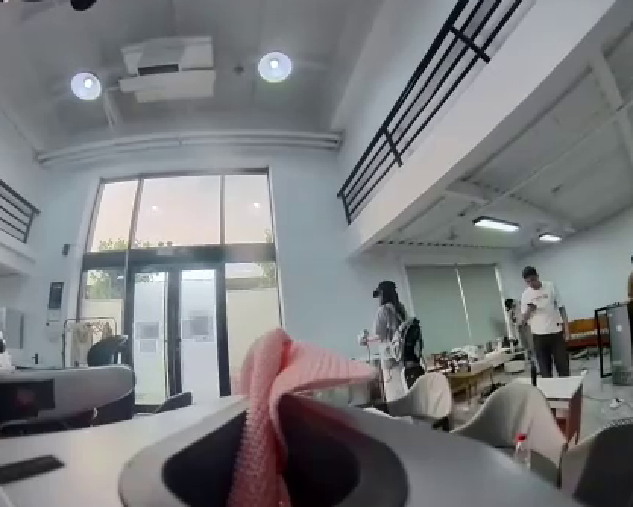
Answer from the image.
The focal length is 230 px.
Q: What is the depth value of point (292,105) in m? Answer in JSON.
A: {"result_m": 4.66}
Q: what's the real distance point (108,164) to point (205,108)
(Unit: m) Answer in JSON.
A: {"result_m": 2.34}
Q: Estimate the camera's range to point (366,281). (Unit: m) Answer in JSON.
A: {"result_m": 4.06}
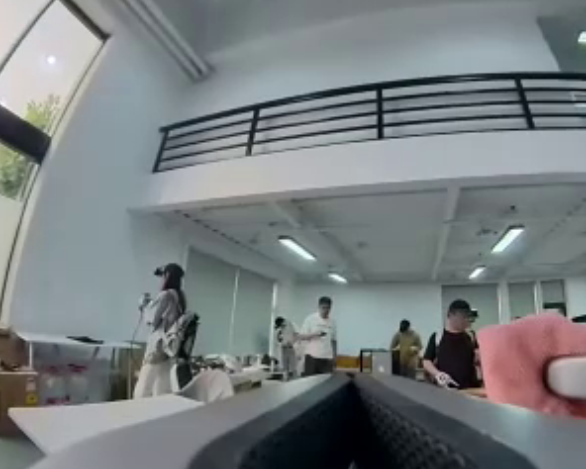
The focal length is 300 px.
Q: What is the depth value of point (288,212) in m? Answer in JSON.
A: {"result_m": 3.68}
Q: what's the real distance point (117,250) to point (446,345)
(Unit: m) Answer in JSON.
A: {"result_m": 3.92}
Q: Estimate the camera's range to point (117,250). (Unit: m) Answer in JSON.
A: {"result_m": 3.69}
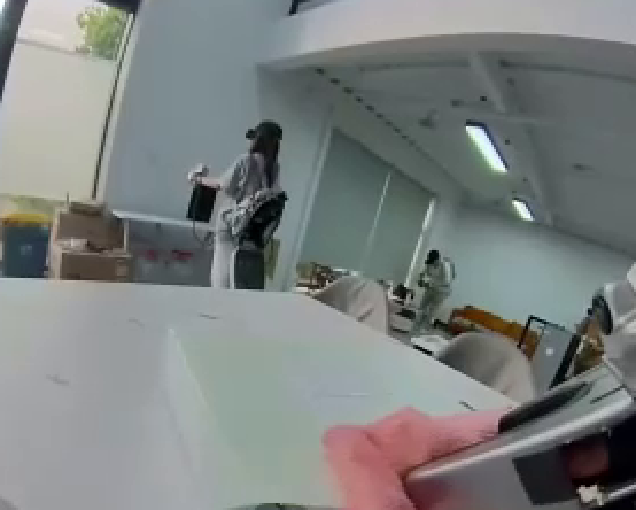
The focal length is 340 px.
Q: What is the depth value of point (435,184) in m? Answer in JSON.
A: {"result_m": 6.19}
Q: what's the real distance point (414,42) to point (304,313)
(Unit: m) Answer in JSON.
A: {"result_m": 2.43}
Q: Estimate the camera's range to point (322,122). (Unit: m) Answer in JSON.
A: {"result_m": 4.18}
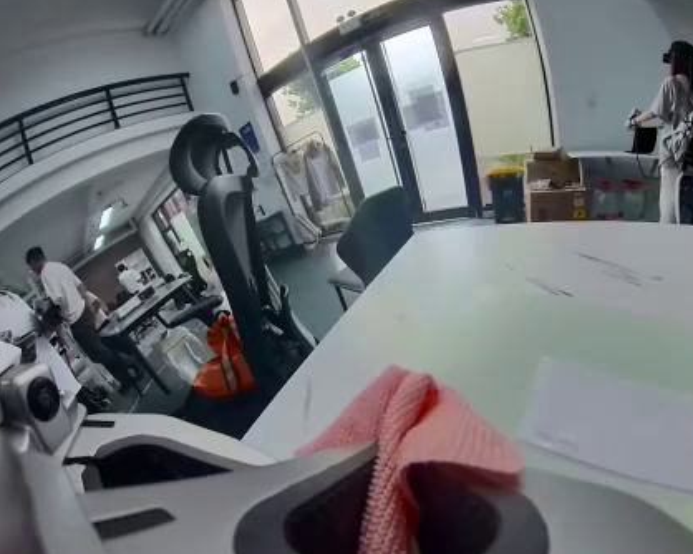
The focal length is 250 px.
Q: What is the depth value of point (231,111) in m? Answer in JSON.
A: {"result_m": 3.63}
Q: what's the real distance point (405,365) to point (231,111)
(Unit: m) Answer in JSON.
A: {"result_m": 4.72}
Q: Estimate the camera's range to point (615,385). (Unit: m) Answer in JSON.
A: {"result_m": 0.11}
